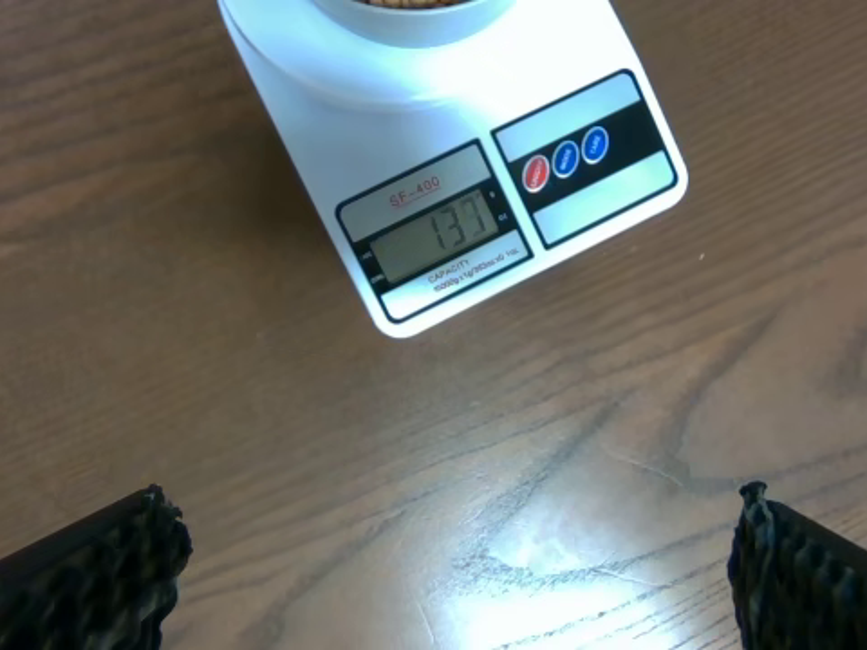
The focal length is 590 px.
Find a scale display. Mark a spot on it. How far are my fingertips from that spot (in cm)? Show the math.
Where the fingertips would meet: pixel (457, 534), depth ~ 9.5 cm
Scale display: pixel (456, 224), depth ~ 24.8 cm
Forward = object depth - fingertip depth = 24.8 - 9.5 = 15.3 cm
Right of the fingertips ~ -0.2 cm
Down from the fingertips ~ -7.7 cm
Distance = sqrt(forward**2 + right**2 + down**2) = sqrt(15.3**2 + (-0.2)**2 + (-7.7)**2) = 17.1 cm
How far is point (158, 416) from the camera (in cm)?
25.5
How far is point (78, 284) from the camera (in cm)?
25.6
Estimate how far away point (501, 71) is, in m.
0.246
